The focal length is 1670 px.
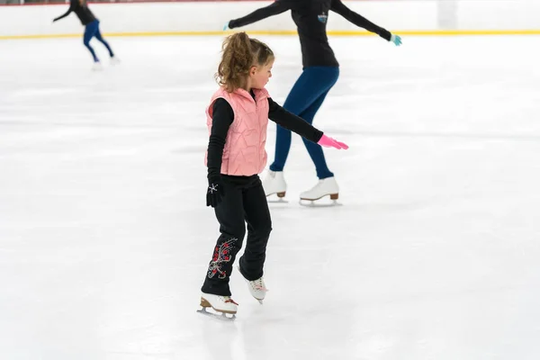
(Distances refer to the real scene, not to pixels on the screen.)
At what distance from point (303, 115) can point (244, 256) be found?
108 inches

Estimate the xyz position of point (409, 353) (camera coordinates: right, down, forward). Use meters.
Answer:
(0.38, 0.48, 4.61)

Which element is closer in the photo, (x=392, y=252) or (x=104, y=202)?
(x=392, y=252)

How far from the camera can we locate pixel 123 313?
5.26m

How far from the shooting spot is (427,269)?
20.2 ft

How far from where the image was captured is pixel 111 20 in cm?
3599

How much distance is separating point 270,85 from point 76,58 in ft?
30.1

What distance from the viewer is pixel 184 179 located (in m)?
9.51

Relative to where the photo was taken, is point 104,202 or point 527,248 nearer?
point 527,248

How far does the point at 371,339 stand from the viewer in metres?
4.80

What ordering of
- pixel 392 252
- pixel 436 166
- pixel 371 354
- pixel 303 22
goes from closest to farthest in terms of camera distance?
pixel 371 354, pixel 392 252, pixel 303 22, pixel 436 166

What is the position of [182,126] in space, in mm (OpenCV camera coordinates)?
(-707, -431, 13450)

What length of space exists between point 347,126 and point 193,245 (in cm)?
627

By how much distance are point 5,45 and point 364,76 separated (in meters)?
14.8

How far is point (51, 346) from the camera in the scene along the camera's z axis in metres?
4.77

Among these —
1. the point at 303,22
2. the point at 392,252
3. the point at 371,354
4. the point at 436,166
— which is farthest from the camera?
the point at 436,166

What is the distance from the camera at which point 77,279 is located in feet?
19.7

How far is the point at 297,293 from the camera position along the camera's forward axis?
18.5 feet

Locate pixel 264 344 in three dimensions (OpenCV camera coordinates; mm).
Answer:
(-17, 468, 4753)

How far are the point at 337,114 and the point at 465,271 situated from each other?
27.0 ft

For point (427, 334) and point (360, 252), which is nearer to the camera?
point (427, 334)

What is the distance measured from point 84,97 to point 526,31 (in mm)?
13414

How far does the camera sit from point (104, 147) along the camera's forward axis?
11.6m
